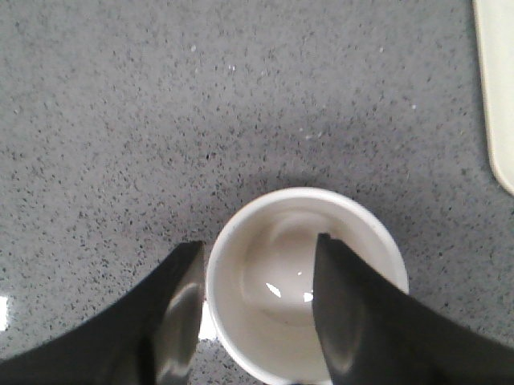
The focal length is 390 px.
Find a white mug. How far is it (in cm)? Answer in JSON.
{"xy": [261, 261], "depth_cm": 27.3}
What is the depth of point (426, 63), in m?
0.29
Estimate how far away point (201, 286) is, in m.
0.12
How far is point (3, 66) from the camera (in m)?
0.32
